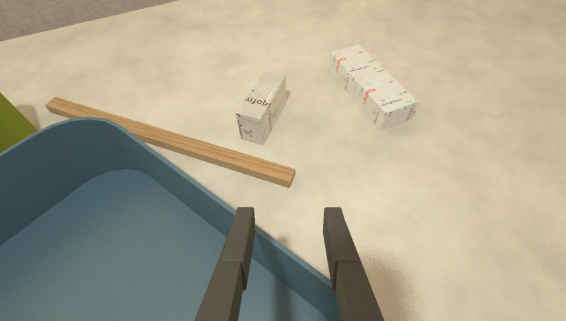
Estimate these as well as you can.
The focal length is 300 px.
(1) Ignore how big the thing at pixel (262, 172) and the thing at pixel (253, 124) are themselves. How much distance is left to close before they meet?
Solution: 22 millimetres.
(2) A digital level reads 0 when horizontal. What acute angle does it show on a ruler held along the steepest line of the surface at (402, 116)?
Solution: 90 deg.
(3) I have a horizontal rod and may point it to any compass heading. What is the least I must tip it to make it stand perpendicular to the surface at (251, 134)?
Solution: 0 deg.
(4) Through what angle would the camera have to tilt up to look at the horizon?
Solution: 53 deg.
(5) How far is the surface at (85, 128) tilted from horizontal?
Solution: 90 deg.
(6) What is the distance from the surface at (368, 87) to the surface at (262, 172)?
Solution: 140 millimetres.
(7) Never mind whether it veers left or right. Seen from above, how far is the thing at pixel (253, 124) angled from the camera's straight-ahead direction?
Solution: 22 deg.
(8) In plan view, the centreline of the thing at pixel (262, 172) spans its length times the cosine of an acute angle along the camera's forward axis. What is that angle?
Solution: 68 deg.
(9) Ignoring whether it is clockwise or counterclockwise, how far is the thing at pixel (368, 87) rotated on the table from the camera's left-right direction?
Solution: 67 deg.
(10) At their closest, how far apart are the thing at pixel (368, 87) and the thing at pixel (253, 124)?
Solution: 69 millimetres.
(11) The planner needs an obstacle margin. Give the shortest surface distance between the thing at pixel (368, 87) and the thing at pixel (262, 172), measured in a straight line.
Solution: 102 millimetres.
